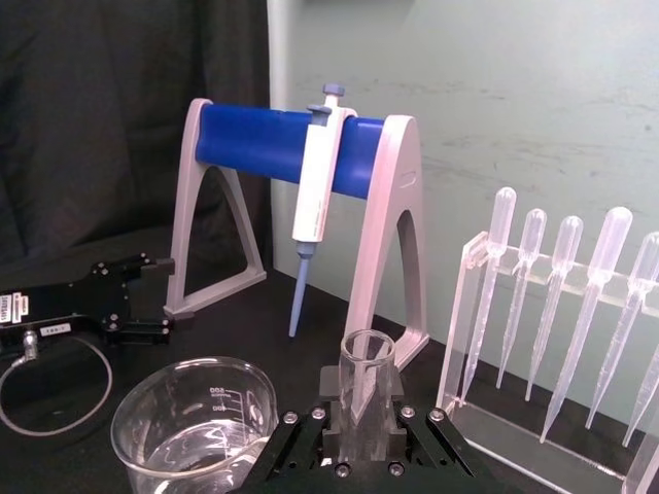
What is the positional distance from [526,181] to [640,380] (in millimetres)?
371

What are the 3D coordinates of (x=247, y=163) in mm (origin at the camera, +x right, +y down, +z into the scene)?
(-89, -93, 443)

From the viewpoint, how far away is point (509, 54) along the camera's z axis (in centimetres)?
62.2

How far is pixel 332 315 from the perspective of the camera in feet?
1.848

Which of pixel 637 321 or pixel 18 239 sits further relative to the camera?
pixel 18 239

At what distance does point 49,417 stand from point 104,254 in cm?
39.6

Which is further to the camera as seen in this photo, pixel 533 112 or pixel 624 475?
pixel 533 112

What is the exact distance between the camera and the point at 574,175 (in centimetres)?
61.6

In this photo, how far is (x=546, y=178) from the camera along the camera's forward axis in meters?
0.642

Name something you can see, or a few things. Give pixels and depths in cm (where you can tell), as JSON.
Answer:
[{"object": "beaker", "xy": [197, 426]}, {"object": "bulb-topped pipettes", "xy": [586, 313], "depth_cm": 28.5}]

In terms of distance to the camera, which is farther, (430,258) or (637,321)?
(430,258)

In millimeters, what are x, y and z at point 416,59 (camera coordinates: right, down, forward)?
(156, -336, 717)

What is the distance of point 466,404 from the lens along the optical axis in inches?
15.74

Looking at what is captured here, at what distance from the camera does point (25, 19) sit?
59.7 centimetres

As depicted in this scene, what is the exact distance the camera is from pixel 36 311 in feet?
1.102

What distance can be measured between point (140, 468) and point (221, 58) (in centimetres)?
77.8

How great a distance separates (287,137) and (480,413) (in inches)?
12.97

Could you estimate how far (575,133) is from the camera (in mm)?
598
